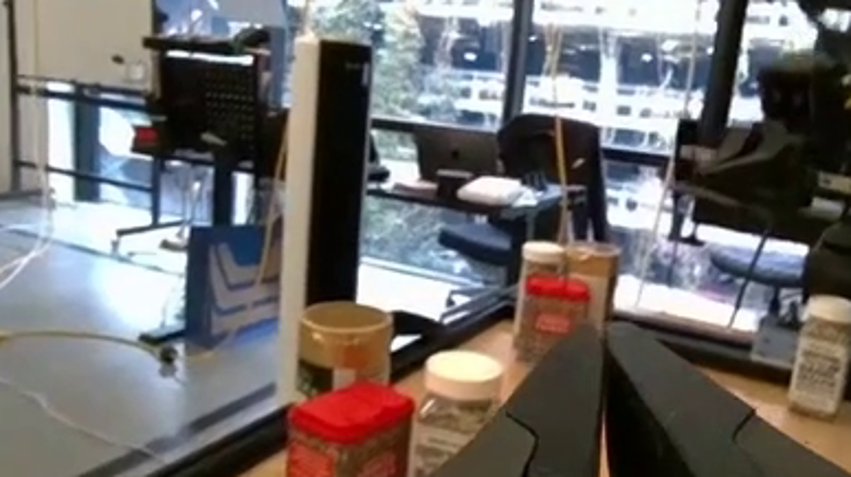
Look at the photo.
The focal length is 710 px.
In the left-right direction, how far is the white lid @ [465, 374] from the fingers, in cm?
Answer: Left 3.8 cm
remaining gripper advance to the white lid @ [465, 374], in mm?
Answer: 252 mm
